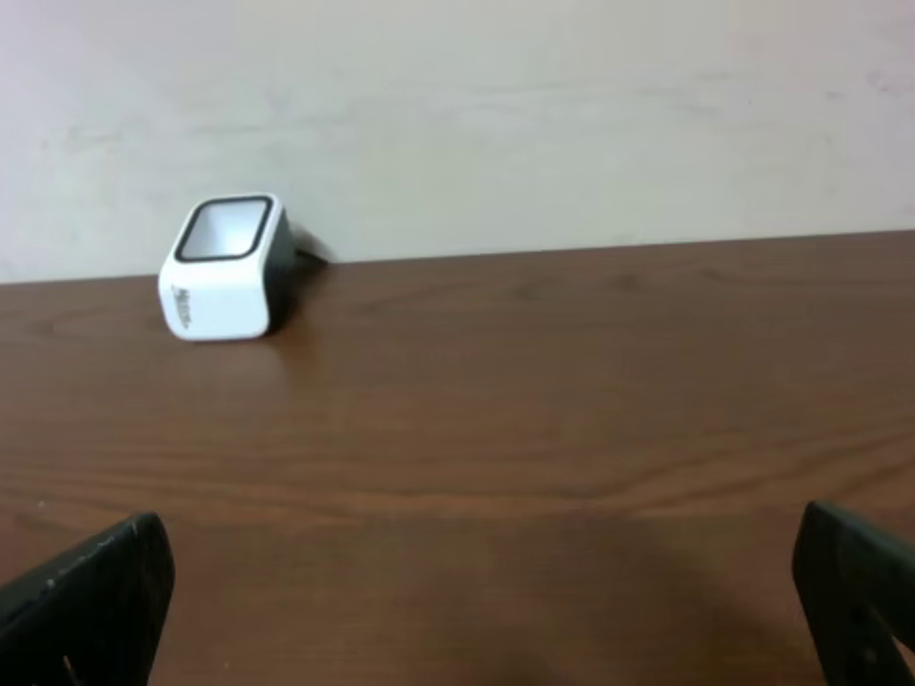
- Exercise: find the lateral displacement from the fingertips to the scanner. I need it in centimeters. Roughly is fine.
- Left by 20 cm
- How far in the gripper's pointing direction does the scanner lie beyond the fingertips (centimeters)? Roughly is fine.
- 39 cm
